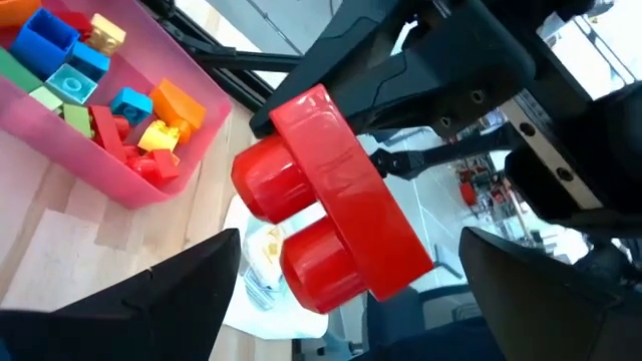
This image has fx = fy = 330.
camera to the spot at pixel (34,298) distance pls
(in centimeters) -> 25.2
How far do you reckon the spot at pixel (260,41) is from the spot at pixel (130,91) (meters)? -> 2.274
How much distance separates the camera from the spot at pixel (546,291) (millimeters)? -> 71
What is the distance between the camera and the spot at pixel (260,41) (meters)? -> 2.404
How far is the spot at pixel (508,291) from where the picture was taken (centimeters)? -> 8.3
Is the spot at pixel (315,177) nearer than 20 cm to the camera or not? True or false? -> true
